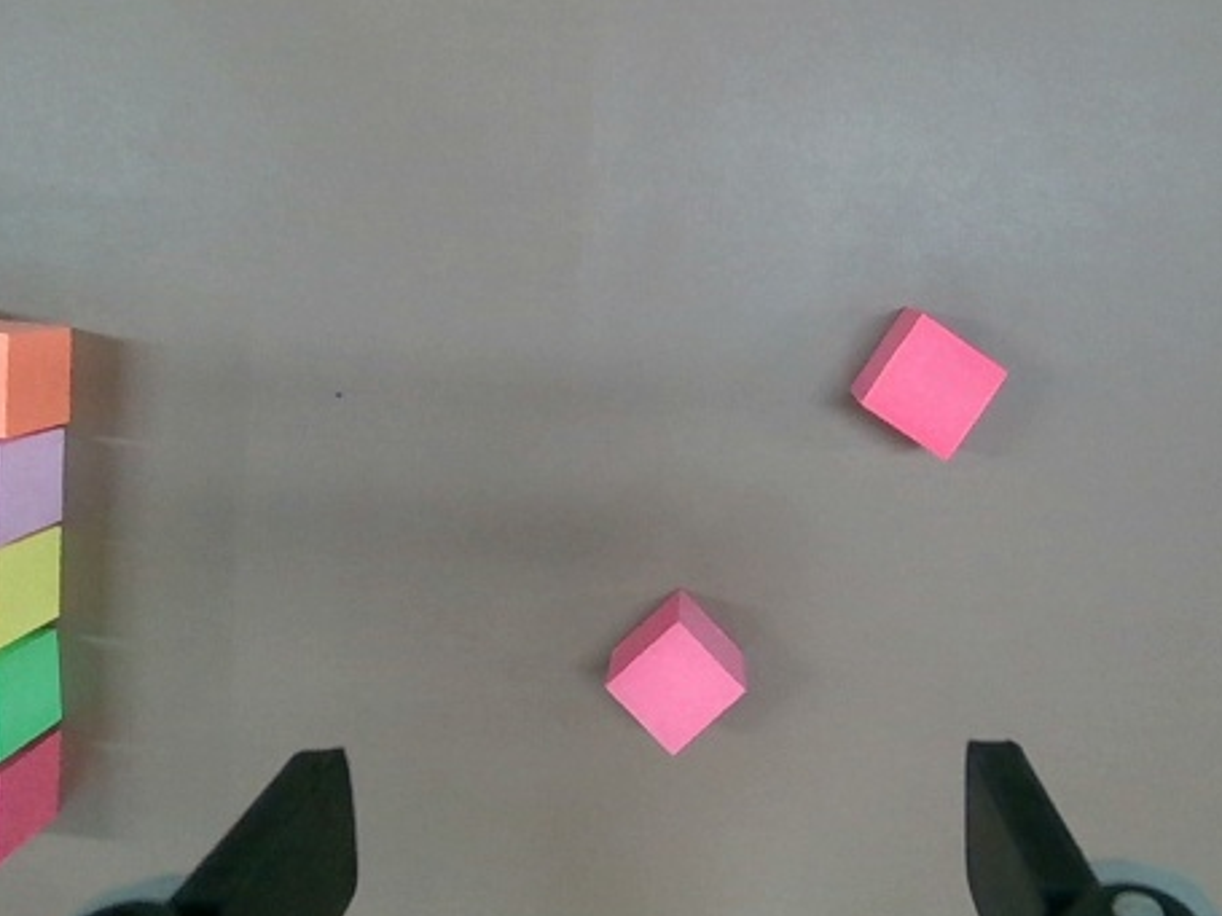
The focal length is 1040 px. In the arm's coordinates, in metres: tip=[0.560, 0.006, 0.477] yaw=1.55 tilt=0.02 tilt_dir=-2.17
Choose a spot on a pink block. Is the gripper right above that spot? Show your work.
Pink block: at (678, 670)
Where the gripper would land: (717, 400)
Offset right in the image ≈ -0.023 m
Offset up in the image ≈ -0.150 m
Image right, in the arm's axes = (cos(yaw), sin(yaw)) = (cos(1.55), sin(1.55)) = (0.021, 1.000)
Image up, in the arm's axes = (-sin(yaw), cos(yaw)) = (-1.000, 0.021)
Move = offset right × image right + offset up × image up = -0.023 × (0.021, 1.000) + (-0.150) × (-1.000, 0.021) = (0.150, -0.026) m
Target = tip + move = (0.560, 0.006) + (0.150, -0.026) = (0.710, -0.020) m
Distance to move = √(0.150² + (-0.026)²) = 0.152 m
Lined up (within 0.02 m)? 0.152 ≥ 0.02, so no
